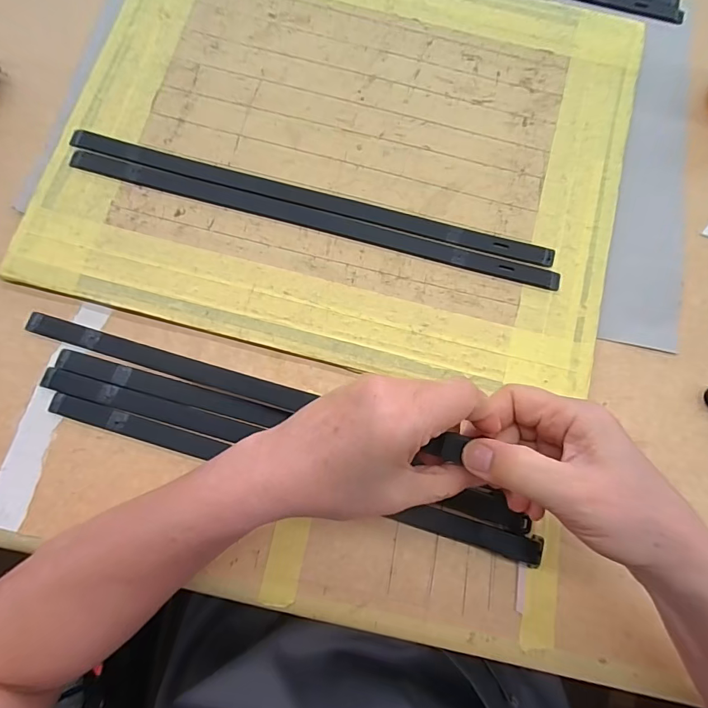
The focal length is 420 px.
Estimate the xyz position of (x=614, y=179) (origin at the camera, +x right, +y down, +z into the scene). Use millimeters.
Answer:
(227, -152, 369)

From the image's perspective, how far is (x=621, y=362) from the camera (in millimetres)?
338

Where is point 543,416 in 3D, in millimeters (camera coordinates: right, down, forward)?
(108, 36, 242)

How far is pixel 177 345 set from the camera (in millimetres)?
328

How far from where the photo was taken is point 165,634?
49.4 centimetres

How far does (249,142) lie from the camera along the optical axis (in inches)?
14.66

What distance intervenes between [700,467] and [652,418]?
0.05 metres

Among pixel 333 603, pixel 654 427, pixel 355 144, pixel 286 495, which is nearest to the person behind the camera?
pixel 286 495

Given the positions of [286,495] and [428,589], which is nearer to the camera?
[286,495]

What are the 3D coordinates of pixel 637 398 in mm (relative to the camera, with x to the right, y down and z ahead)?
(220, 34, 328)

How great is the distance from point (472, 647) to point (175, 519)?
0.21 metres

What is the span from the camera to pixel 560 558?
29.9 centimetres

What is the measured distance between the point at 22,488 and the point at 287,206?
0.942 feet

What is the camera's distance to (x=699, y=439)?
32.4 cm

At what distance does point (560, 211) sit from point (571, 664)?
1.117 ft

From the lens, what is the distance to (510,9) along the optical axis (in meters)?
0.41

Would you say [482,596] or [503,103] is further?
[503,103]

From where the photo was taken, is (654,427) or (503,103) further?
(503,103)

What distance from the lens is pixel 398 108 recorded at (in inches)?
15.02

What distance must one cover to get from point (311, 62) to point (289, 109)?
0.186 ft

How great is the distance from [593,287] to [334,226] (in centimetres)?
21.7

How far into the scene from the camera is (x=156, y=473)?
0.989ft

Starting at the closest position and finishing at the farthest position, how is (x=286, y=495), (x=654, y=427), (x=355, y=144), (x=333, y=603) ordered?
(x=286, y=495) < (x=333, y=603) < (x=654, y=427) < (x=355, y=144)
